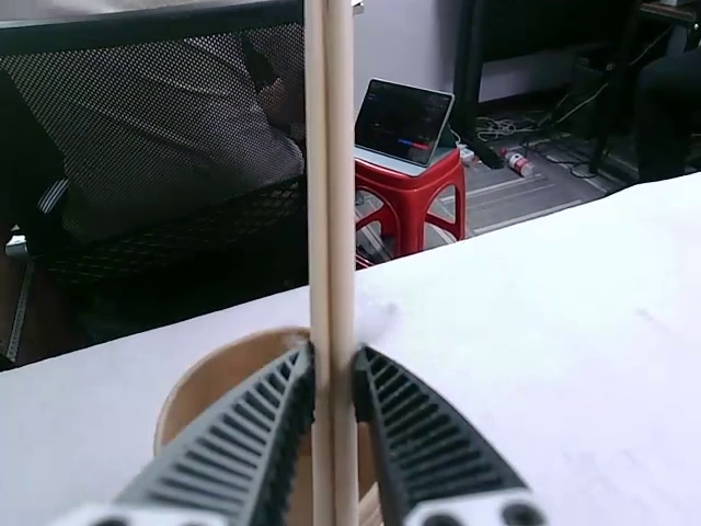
(1) What's the depth of the chopsticks at 329,164 in this frame? Tell me briefly.
Solution: The camera is 13.1 centimeters from the chopsticks at 329,164.
(2) The surface at 576,354 closer than the surface at 36,503?
Solution: Nope.
(3) What distance is there between the surface at 576,118 and the chopsticks at 329,164? Tell me briefly.
Solution: Somewhere around 228.5 centimeters.
(4) The surface at 165,343 to the surface at 680,415, how far? Tell me briefly.
Solution: Somewhere around 39.8 centimeters.
